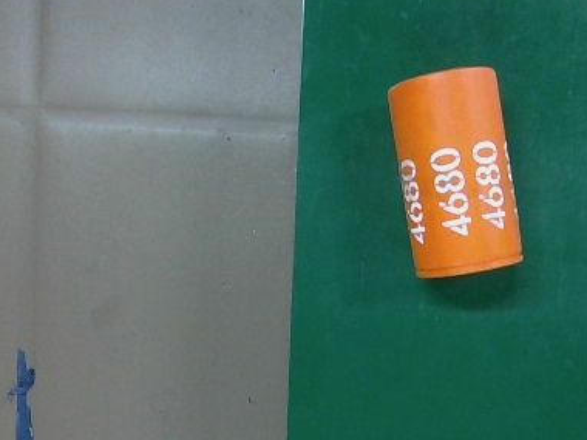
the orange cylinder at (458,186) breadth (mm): 46
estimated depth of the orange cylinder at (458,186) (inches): 11.5
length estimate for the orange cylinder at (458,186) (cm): 8.3
